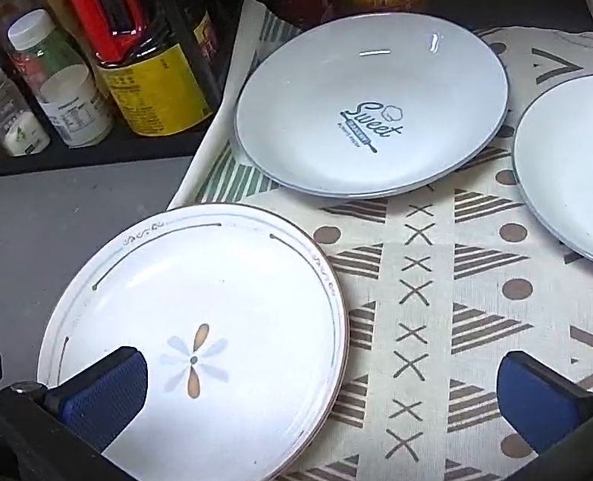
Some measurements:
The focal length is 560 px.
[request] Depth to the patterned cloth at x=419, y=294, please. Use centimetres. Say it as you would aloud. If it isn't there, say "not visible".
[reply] Thirty-three centimetres.
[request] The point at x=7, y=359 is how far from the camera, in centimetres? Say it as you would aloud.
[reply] Thirty-nine centimetres.
